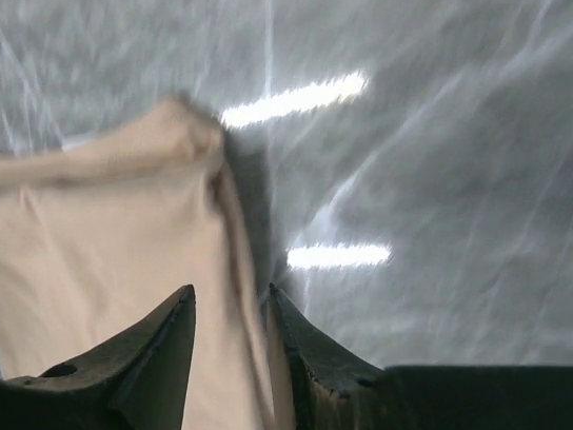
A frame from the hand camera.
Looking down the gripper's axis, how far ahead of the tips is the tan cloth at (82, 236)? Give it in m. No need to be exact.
Around 0.07 meters

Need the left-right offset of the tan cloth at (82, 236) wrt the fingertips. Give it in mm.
Left 88 millimeters

